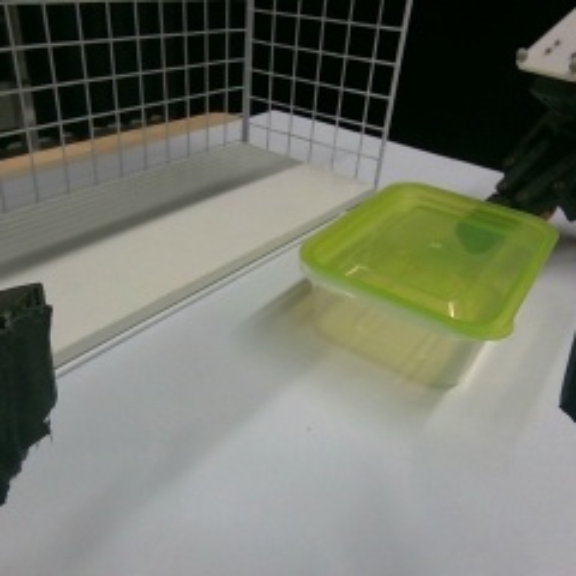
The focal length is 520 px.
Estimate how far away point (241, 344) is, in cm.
28.7
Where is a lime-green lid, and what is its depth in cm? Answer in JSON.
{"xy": [430, 250], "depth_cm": 33.0}
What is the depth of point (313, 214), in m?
0.40
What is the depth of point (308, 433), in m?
0.24
